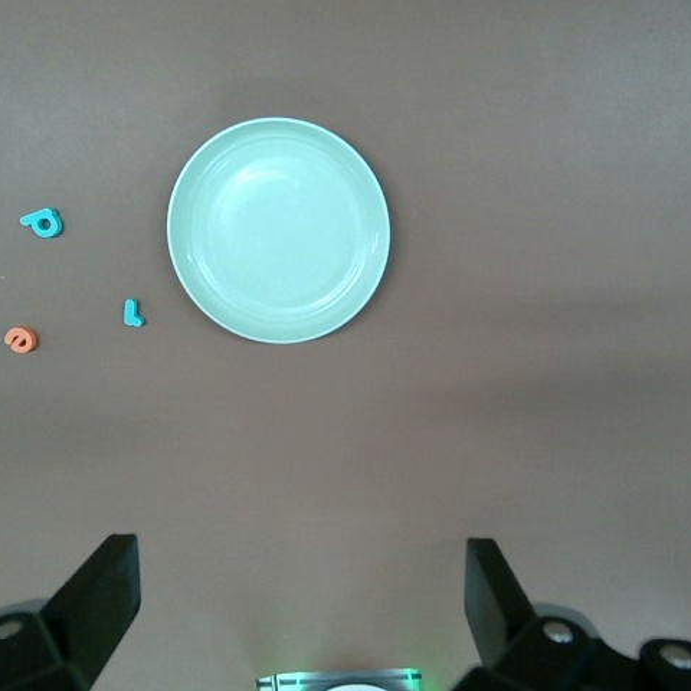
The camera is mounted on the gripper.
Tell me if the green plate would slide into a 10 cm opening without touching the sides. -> no
